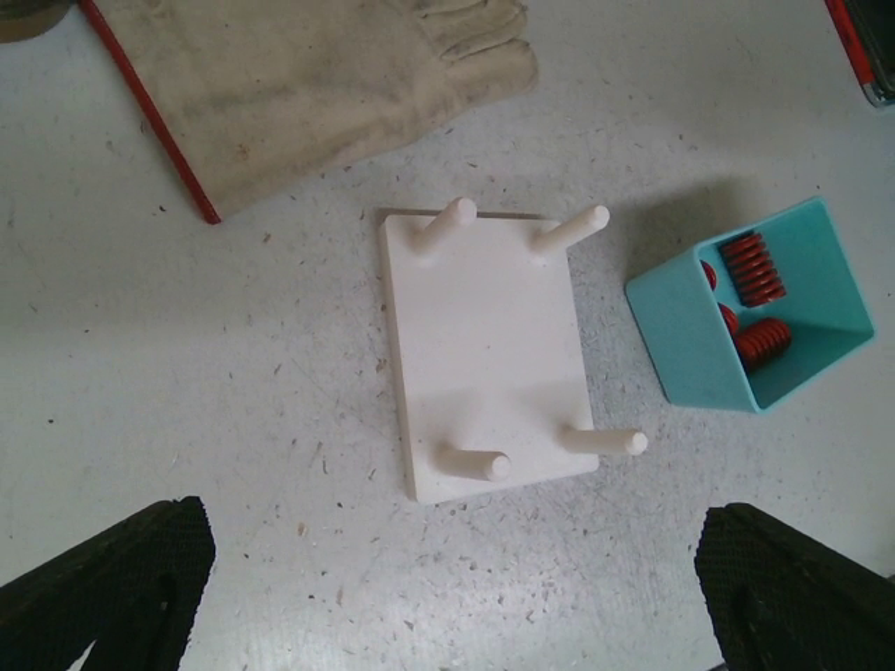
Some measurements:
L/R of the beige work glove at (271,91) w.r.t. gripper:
left
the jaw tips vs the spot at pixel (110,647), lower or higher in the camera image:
higher
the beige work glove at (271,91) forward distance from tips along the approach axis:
241 millimetres
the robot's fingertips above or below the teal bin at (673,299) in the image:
below
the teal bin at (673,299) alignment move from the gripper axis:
133 millimetres to the right / 52 millimetres down
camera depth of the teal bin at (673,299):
343 millimetres
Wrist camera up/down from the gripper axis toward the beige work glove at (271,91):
up
